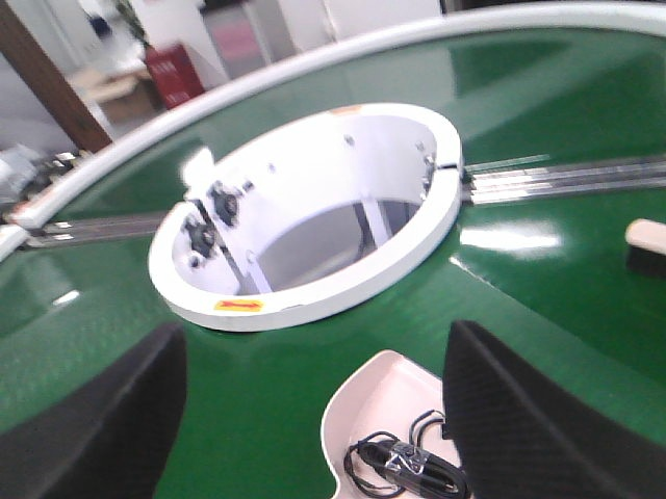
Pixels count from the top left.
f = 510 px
Query: Is pixel (412, 400) more remote from the camera than pixel (561, 417)? Answer in JSON.
Result: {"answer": true}
Query: Pixel (655, 386) and pixel (546, 208): how much farther off is the second one? (in centimetres) Answer in JSON.
Result: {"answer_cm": 25.3}
Query: Find the real distance, not the image one, between pixel (546, 208) and pixel (655, 386). (in centimetres) Answer in JSON.
Result: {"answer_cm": 30.9}
Query: Determine whether pixel (99, 160) is positioned farther from the camera than pixel (351, 448). Answer in JSON.
Result: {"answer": true}
